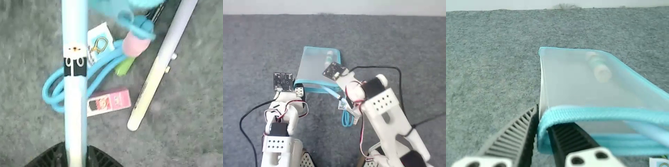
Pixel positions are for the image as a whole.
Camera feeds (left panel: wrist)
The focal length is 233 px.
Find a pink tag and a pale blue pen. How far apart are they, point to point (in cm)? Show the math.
Pink tag: at (109, 100), depth ≈ 20.8 cm
Pale blue pen: at (75, 94), depth ≈ 11.8 cm
Difference in the image plane ≈ 2.3 cm
Depth difference = 20.8 − 11.8 = 9.0 cm
Total distance = √(difference in the image plane² + depth difference²) = √(2.3² + 9.0²) = 9.3 cm
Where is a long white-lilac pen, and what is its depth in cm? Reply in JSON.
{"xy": [161, 68], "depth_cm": 20.6}
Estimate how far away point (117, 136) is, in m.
0.237
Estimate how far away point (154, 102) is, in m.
0.226
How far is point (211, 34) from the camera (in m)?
0.207
